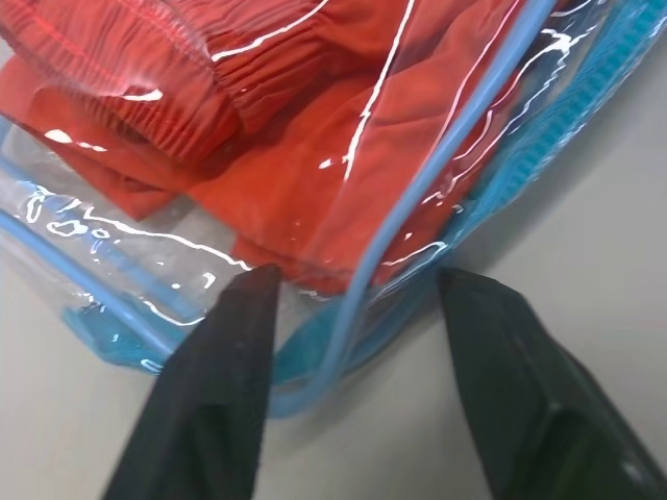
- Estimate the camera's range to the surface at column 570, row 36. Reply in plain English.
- In this image, the depth of the surface at column 570, row 36 is roughly 8.6 cm.
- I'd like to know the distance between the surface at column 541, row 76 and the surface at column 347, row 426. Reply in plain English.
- A straight line from the surface at column 541, row 76 to the surface at column 347, row 426 would be 9.4 cm long.
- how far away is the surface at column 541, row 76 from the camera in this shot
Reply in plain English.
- The surface at column 541, row 76 sits 8.8 cm from the camera.
